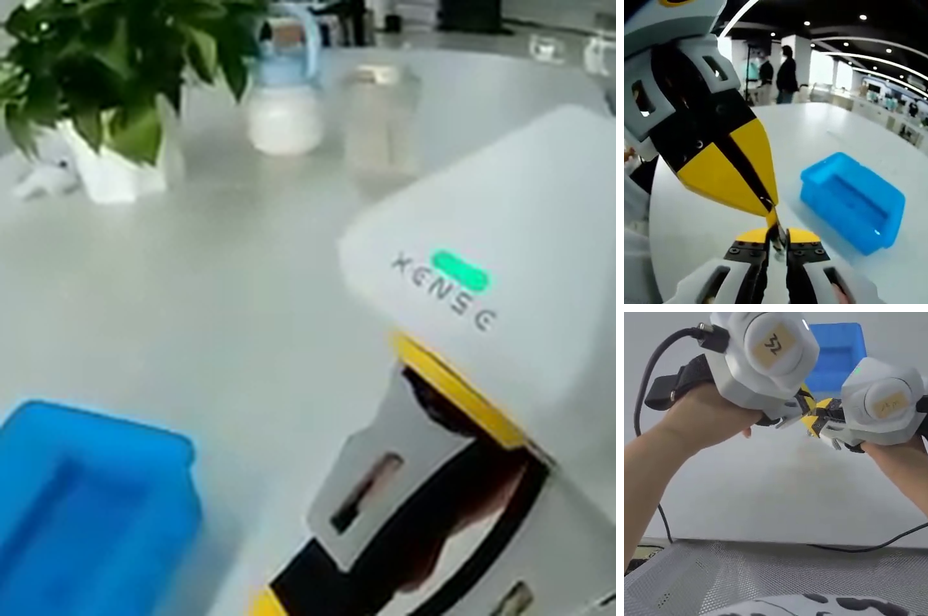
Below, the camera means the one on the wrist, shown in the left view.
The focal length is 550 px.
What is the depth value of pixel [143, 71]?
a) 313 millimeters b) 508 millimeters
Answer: b)
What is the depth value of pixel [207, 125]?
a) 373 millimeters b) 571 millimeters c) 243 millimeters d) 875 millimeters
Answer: d)
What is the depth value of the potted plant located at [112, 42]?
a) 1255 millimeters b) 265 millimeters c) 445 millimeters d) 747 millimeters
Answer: c)
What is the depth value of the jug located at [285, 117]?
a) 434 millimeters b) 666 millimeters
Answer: b)
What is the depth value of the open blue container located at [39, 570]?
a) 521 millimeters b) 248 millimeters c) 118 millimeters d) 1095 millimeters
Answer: b)
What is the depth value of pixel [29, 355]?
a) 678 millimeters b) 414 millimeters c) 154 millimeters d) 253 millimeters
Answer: b)
